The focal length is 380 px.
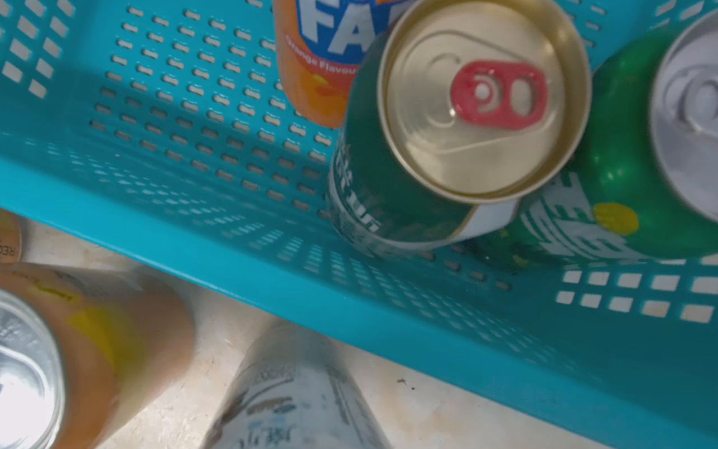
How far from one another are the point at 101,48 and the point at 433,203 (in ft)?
0.66

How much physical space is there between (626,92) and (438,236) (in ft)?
0.19

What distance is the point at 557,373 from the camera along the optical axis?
117 millimetres

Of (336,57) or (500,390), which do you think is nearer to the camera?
(500,390)

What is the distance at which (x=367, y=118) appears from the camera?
0.10 m

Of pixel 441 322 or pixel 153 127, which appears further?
pixel 153 127

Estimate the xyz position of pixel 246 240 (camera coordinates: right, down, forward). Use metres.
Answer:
(-0.037, 0.005, 0.119)

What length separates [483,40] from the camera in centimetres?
11.0

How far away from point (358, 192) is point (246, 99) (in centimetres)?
11.7

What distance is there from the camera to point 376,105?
0.10 metres

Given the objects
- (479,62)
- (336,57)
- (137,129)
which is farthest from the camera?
(137,129)

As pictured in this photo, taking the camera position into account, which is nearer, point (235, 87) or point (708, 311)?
point (708, 311)

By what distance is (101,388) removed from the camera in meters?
0.09

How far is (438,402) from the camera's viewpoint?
0.21 meters

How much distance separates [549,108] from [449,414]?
0.16 metres

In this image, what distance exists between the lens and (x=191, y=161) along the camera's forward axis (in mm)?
199

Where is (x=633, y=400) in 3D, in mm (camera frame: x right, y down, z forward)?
(84, 52, 126)

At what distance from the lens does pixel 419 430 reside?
208 mm

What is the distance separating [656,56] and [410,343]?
9.5 centimetres

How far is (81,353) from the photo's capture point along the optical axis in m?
0.09

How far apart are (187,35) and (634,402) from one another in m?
0.24

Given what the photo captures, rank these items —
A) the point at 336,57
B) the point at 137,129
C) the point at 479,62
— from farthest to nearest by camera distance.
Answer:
the point at 137,129 > the point at 336,57 > the point at 479,62

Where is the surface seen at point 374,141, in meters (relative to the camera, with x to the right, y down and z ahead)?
(0.003, -0.020, 0.105)
